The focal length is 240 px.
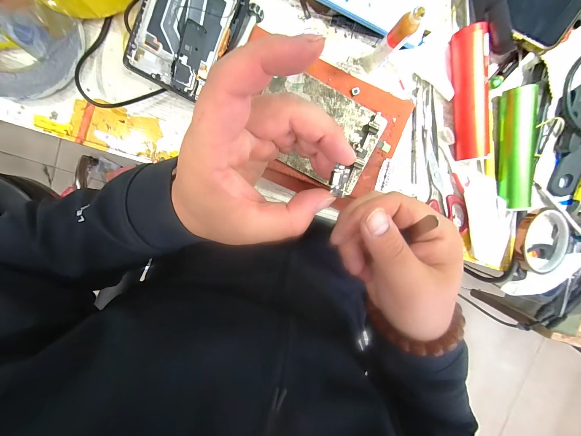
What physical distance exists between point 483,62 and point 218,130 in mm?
317

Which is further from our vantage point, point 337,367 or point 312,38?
point 337,367

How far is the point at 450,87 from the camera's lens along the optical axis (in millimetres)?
289

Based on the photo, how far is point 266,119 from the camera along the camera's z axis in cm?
13.8

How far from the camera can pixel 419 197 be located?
0.31 m

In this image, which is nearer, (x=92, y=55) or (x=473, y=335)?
(x=92, y=55)

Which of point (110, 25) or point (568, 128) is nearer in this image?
point (110, 25)

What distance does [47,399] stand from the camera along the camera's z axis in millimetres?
132

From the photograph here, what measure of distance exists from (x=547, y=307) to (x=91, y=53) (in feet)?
2.24

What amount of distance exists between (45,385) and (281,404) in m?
0.14

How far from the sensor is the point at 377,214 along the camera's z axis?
155mm

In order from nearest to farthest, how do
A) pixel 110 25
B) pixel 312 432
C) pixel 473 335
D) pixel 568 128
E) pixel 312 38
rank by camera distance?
pixel 312 38, pixel 312 432, pixel 110 25, pixel 568 128, pixel 473 335

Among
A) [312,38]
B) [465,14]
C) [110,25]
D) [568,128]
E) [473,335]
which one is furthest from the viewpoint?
[473,335]

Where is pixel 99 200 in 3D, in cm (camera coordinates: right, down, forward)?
(-15.4, -1.4, 19.7)

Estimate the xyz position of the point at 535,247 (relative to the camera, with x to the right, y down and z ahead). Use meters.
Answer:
(0.339, 0.041, 0.338)

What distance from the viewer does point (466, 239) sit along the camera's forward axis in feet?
1.08

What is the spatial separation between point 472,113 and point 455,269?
0.22m

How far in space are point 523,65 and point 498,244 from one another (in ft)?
0.75

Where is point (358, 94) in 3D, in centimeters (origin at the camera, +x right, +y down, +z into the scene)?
(7.9, -14.3, 28.4)

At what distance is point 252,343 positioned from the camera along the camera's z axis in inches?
7.69

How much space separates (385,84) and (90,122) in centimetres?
33.7

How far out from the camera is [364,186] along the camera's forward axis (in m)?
0.27

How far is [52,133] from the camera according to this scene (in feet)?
0.86
